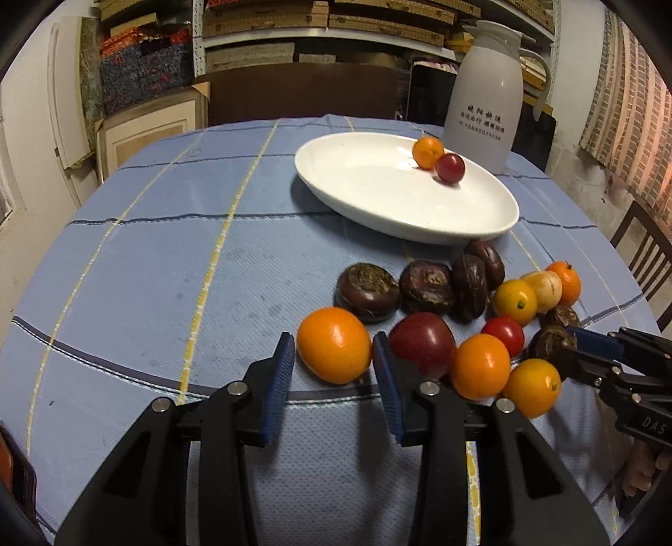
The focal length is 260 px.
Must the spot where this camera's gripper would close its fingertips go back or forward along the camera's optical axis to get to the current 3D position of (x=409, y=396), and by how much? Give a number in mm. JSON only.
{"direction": "back", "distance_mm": 55}

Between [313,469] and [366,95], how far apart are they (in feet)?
3.997

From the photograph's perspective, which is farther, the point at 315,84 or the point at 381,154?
the point at 315,84

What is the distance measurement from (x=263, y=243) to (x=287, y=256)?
0.026 metres

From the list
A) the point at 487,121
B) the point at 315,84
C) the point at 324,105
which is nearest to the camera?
the point at 487,121

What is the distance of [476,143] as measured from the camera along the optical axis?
13.87 inches

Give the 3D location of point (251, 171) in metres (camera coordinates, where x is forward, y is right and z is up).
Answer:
(0.306, -0.104, 0.137)

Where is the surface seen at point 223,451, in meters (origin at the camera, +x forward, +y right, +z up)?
(0.051, -0.028, -0.045)

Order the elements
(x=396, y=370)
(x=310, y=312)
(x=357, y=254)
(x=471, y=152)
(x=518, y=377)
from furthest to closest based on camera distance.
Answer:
1. (x=471, y=152)
2. (x=357, y=254)
3. (x=310, y=312)
4. (x=518, y=377)
5. (x=396, y=370)

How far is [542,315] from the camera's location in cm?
16.7

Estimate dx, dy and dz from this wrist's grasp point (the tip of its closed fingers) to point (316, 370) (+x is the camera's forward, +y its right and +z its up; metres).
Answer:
(-0.012, -0.007, -0.010)

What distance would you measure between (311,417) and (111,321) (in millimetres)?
165

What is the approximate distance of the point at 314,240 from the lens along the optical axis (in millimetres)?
212

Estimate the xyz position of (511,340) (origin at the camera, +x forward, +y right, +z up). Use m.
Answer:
(0.128, 0.111, -0.040)

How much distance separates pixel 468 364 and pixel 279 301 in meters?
0.123

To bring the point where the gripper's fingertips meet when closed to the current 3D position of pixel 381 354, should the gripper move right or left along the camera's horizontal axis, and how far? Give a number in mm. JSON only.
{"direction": "right", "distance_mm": 21}

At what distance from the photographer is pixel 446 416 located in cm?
6.3

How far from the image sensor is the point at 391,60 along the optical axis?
857mm

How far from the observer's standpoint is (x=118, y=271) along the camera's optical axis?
17.6 cm

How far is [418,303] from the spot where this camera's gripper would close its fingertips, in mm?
60

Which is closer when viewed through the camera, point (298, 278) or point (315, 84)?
point (298, 278)

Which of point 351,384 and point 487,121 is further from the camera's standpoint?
point 487,121

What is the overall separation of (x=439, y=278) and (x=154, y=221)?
0.909ft

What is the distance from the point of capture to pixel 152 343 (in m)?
0.137

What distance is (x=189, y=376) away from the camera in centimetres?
12.7

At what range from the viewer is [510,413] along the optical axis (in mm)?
58

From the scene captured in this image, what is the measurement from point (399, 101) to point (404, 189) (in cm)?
99.4
